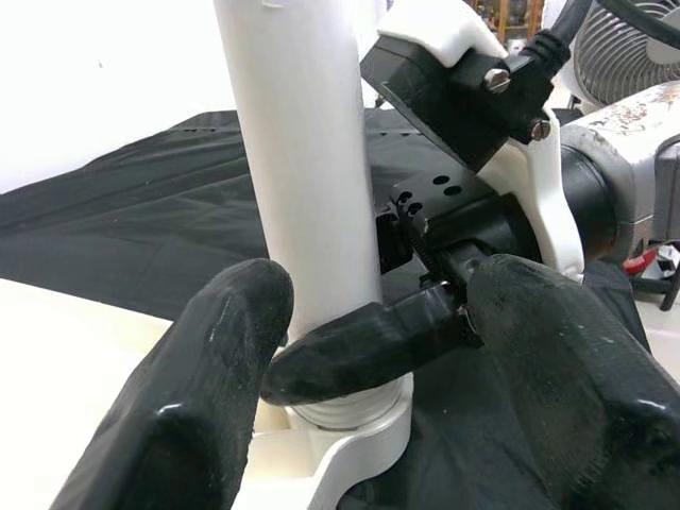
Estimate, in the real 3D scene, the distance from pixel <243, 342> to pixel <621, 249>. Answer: Around 14.5 centimeters
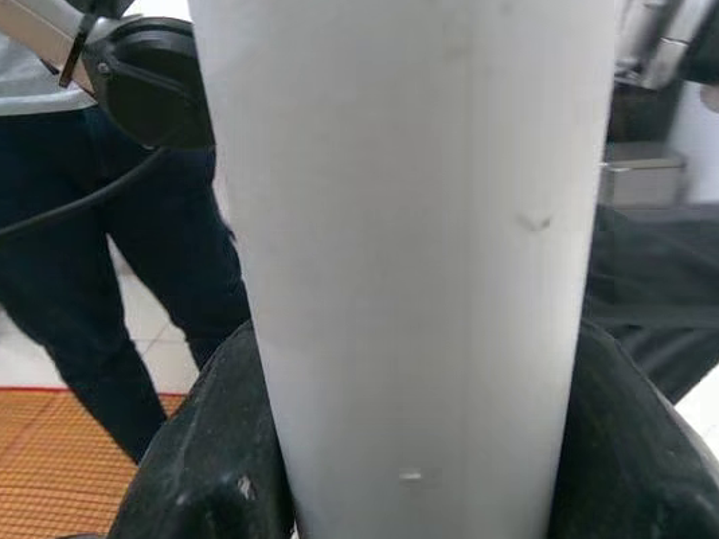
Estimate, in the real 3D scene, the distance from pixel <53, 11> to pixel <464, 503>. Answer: Around 29.7 centimeters
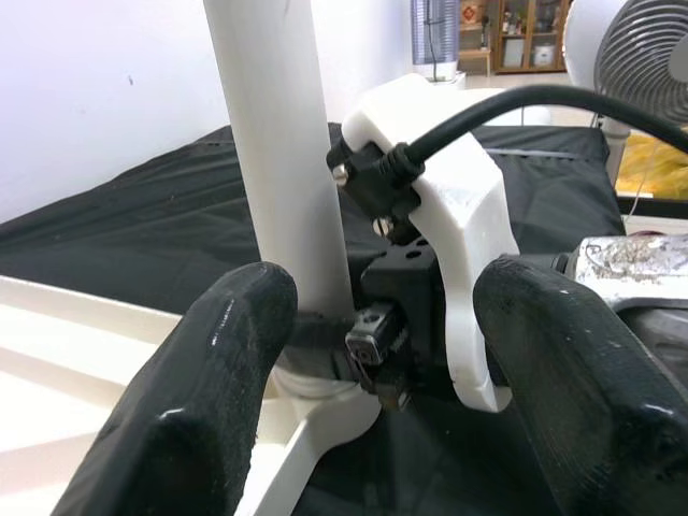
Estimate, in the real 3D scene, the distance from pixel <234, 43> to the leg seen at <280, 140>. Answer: Around 3.4 centimeters
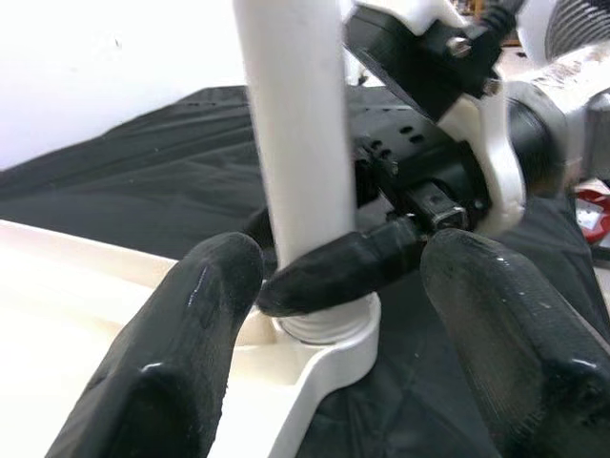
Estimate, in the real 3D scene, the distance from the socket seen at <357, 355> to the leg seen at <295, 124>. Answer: Around 11.3 centimeters
